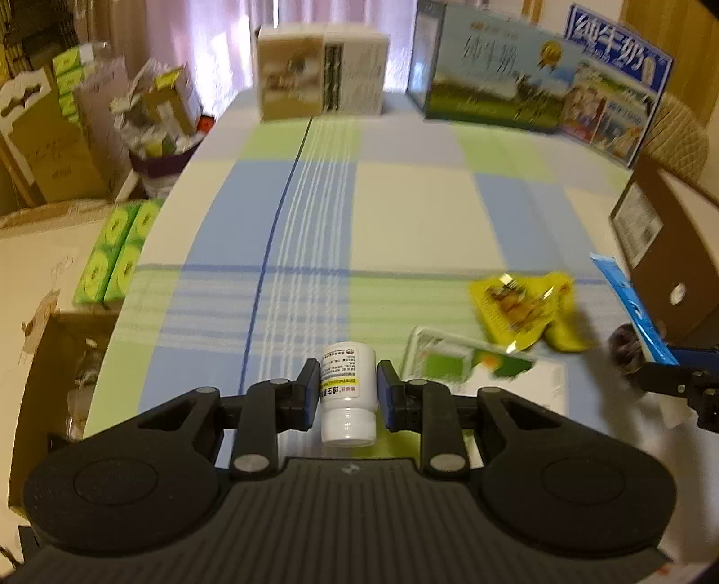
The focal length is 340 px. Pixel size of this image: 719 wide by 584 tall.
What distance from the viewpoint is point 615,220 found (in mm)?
343

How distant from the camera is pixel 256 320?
243mm

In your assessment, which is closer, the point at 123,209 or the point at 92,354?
the point at 92,354

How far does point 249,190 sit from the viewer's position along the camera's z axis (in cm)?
33.8

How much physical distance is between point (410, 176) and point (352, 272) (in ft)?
0.532

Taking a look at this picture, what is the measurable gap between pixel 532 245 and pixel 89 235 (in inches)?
37.14

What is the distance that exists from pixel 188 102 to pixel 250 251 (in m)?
0.811

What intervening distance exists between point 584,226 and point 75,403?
0.798 metres

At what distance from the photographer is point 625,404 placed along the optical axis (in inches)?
7.93

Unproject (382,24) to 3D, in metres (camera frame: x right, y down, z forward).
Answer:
(0.128, -1.079, 1.070)

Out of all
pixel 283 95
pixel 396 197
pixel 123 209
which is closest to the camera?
pixel 396 197

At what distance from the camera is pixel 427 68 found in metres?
0.423

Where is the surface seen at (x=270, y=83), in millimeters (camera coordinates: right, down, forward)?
(-110, -278, 391)

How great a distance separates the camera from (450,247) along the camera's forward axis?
0.993 feet

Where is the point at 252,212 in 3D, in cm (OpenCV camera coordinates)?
(-9.7, -7.3, 31.6)

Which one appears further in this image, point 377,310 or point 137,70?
point 137,70

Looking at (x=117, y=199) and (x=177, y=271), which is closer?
(x=177, y=271)

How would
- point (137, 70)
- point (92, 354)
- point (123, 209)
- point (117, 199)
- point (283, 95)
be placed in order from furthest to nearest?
point (137, 70) → point (117, 199) → point (123, 209) → point (92, 354) → point (283, 95)

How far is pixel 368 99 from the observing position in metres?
0.442

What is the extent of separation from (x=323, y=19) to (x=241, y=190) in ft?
3.926

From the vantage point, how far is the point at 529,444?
0.198 feet

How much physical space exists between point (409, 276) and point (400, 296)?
0.023 meters

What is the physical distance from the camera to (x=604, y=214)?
0.370 meters
